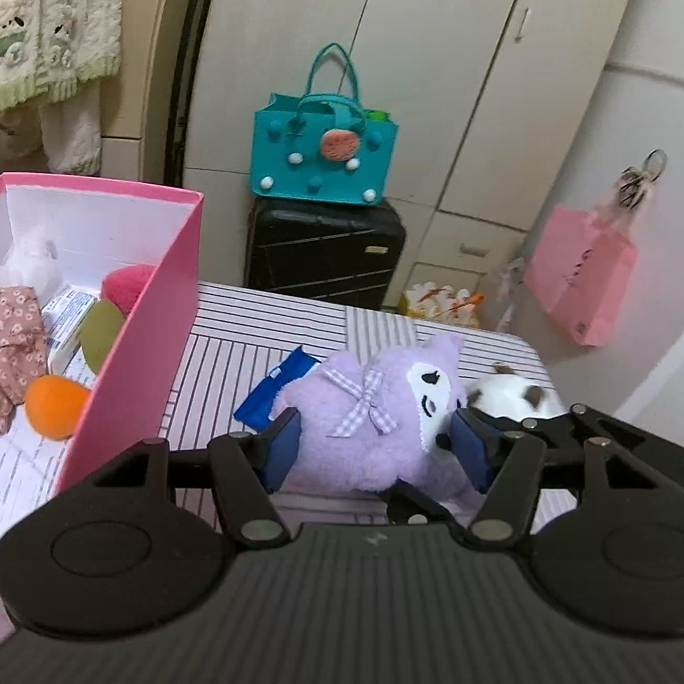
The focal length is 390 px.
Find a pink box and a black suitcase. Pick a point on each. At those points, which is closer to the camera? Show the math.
Pink box: at (99, 224), depth ≈ 24.2 cm
Black suitcase: at (312, 250), depth ≈ 82.9 cm
Compare the depths: 24.2 < 82.9
Closer to the camera: pink box
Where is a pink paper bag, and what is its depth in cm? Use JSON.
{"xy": [579, 271], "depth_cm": 85.4}
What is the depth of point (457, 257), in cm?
119.9
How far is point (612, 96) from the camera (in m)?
0.831
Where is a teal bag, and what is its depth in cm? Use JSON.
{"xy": [318, 148], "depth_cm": 72.9}
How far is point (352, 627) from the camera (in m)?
0.039
